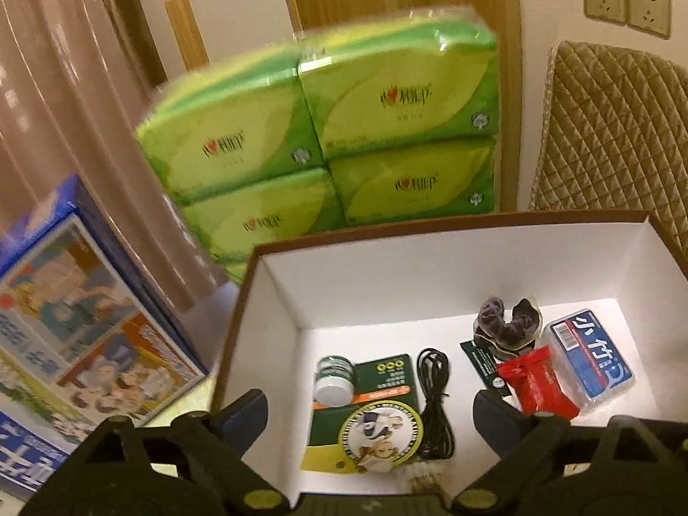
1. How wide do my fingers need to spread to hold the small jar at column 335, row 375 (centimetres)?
roughly 3.2 cm
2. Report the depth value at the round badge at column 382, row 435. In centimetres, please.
roughly 27.3 cm
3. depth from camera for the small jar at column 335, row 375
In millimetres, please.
roughly 296 mm
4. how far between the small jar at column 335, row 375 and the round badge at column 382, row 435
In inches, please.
roughly 2.5 in
